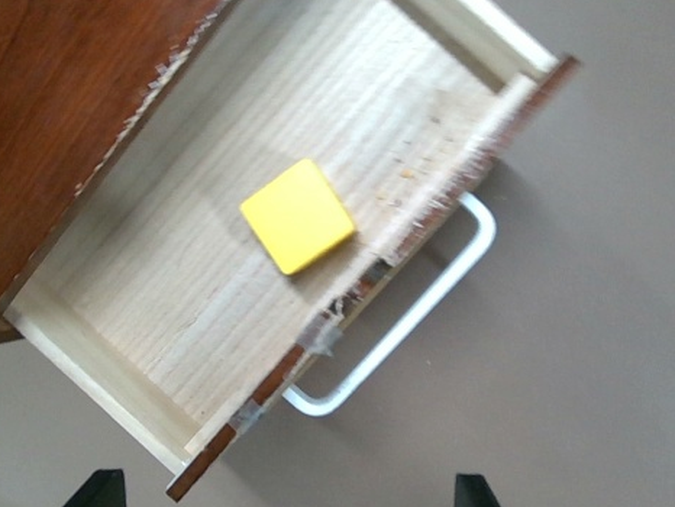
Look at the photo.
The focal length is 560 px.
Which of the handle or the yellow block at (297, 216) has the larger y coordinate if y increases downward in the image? the handle
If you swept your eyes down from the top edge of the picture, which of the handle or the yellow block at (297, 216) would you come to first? the yellow block
